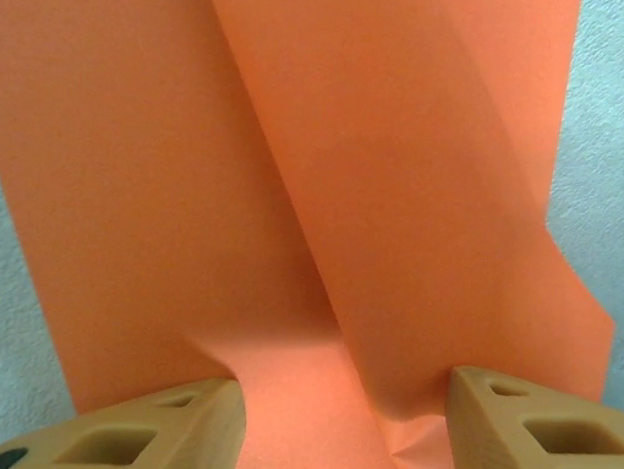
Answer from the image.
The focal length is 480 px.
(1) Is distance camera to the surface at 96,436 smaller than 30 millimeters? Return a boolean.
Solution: false
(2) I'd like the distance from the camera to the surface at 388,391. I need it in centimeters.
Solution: 9.5 centimeters
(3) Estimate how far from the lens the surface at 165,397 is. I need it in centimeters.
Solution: 8.2 centimeters
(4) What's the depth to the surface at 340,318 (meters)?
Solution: 0.087 meters
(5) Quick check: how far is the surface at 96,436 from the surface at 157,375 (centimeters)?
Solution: 1.4 centimeters
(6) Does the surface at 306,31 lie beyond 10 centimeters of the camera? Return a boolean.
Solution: false
